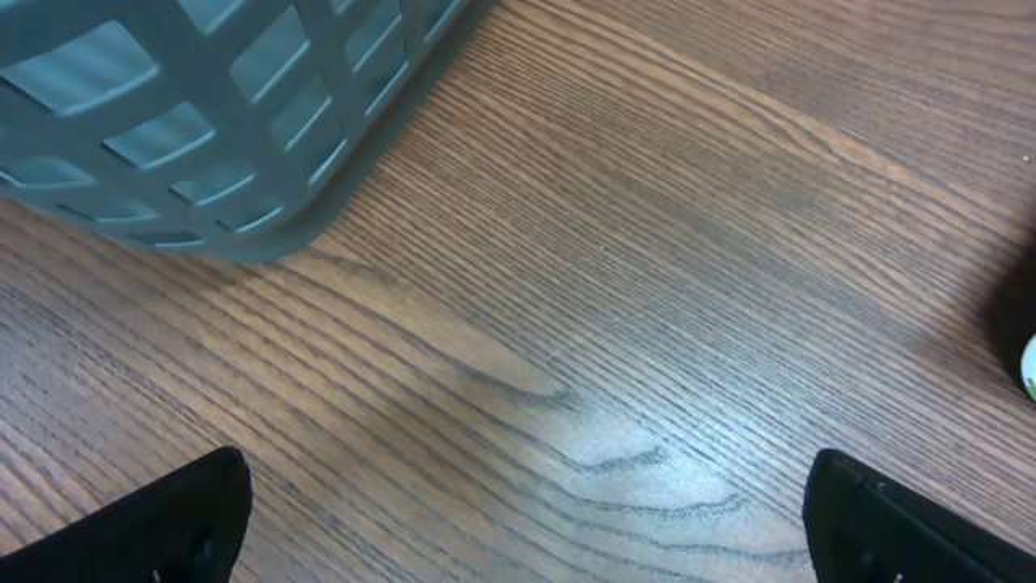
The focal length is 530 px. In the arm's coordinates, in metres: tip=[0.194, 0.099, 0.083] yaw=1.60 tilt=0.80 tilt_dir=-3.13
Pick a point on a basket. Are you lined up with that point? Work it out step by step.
Basket: at (152, 115)
Going straight down, the gripper lands at: (511, 479)
Error right in the picture ≈ -0.075 m
Error up in the picture ≈ 0.069 m
Picture right, in the arm's axes = (cos(yaw), sin(yaw)) = (cos(1.60), sin(1.60)) = (-0.029, 1.000)
Picture up, in the arm's axes = (-sin(yaw), cos(yaw)) = (-1.000, -0.029)
Move = error right × picture right + error up × picture up = -0.075 × (-0.029, 1.000) + 0.069 × (-1.000, -0.029) = (-0.067, -0.077) m
New position = tip + move = (0.194, 0.099) + (-0.067, -0.077) = (0.127, 0.022) m
Distance to move = √((-0.067)² + (-0.077)²) = 0.102 m
Lined up (within 0.02 m)? 0.102 ≥ 0.02, so no
